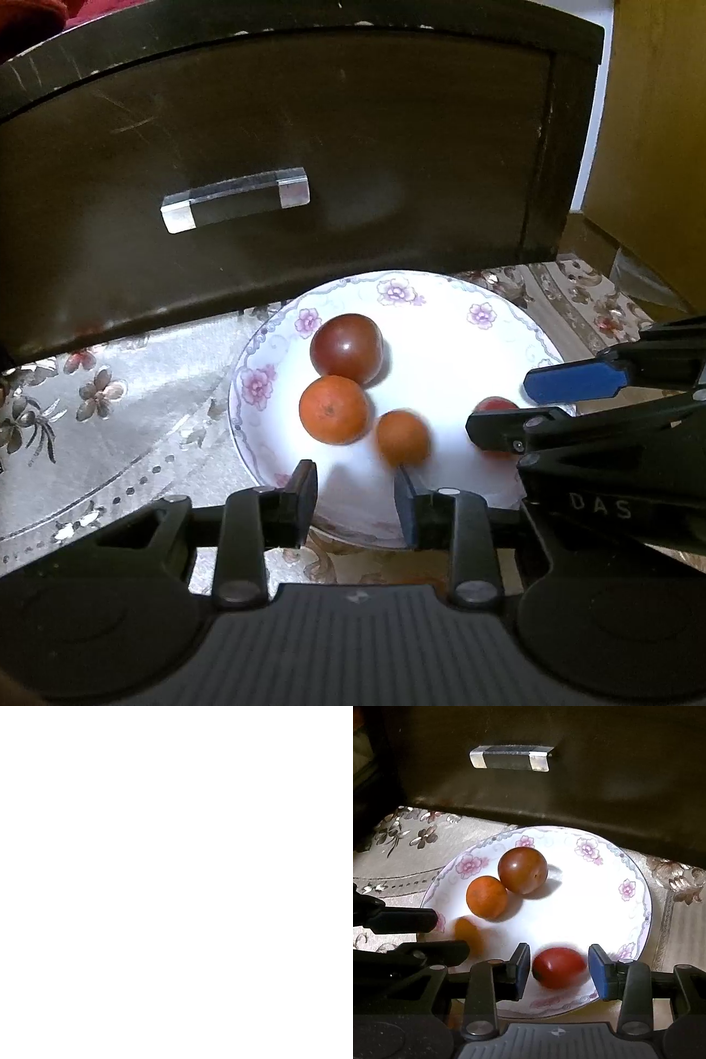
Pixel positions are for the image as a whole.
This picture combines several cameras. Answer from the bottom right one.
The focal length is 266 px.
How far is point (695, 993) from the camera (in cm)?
6.6
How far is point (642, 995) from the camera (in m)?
0.071
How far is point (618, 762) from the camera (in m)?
0.214
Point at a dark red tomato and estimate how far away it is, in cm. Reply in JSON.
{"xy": [523, 866], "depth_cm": 20.9}
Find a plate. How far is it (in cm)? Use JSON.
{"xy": [634, 919], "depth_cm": 18.4}
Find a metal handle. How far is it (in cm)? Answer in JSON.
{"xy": [511, 757], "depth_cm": 22.9}
